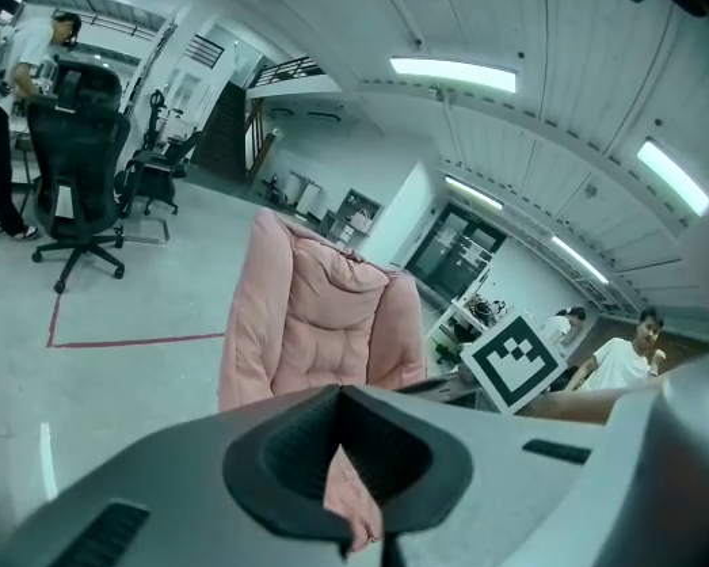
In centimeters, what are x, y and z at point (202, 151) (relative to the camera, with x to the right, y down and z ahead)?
(-290.4, -262.9, 298.6)

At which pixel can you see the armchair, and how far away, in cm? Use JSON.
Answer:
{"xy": [315, 319], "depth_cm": 55.6}

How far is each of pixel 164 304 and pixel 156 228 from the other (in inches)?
40.21

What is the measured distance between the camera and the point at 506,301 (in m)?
4.223

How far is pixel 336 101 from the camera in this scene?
3308mm

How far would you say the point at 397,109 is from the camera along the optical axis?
276.5cm

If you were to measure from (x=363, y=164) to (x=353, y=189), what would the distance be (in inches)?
21.10

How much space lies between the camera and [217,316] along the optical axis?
3.746ft

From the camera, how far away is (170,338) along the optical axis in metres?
0.805

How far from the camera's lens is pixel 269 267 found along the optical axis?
385 mm

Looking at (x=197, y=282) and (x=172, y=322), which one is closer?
(x=172, y=322)

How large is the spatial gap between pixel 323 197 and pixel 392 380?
421.3cm

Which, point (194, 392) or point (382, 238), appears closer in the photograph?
point (194, 392)

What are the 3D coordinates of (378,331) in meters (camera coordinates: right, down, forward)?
(0.086, 0.168, 0.702)

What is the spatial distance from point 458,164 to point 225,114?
16.028 feet

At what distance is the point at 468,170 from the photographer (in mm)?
3442

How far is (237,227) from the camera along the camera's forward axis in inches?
96.25

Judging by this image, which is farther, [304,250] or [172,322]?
[172,322]
